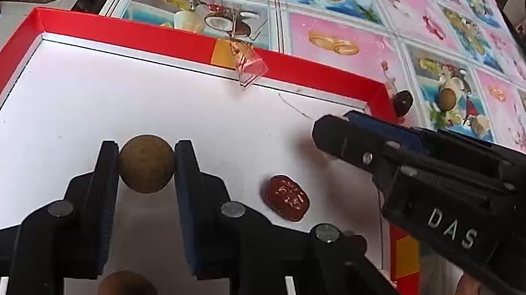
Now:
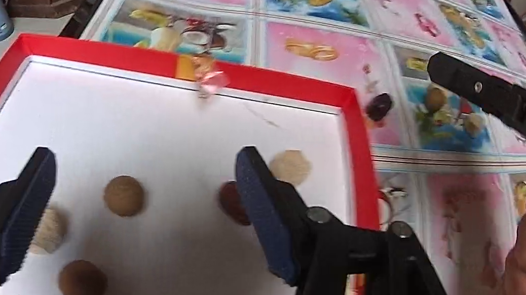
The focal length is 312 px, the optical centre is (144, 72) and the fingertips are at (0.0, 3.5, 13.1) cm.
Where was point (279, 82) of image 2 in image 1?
[315, 74]
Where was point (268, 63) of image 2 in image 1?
[295, 54]
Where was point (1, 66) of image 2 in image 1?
[12, 43]
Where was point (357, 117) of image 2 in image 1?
[388, 112]
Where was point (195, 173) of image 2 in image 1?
[237, 165]
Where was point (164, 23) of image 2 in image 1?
[185, 6]
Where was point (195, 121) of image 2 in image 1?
[232, 111]
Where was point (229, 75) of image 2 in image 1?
[267, 63]
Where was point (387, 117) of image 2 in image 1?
[408, 113]
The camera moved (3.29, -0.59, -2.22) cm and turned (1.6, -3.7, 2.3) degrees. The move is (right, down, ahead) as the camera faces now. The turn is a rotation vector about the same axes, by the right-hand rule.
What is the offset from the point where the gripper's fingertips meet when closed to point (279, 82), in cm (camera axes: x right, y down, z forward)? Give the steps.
In image 1: (315, 74)
Lens distortion: too large to triangulate
Depth ≈ 20.3 cm
Right of the camera ≈ 9.5 cm
Down from the camera ≈ 0.7 cm
From the fingertips = (right, down, depth) - fingertips = (9.5, 0.7, 20.3) - (0.0, 3.5, 13.1) = (9.5, -2.8, 7.2) cm
Is that point where the fingertips would close? no
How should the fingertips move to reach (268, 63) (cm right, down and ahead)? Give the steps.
In image 1: (295, 54)
Lens distortion: too large to triangulate
Depth ≈ 25.1 cm
Right of the camera ≈ 10.6 cm
Down from the camera ≈ -0.8 cm
From the fingertips = (right, down, depth) - fingertips = (10.6, -0.8, 25.1) - (0.0, 3.5, 13.1) = (10.6, -4.3, 12.0) cm
Is that point where the fingertips would close? no
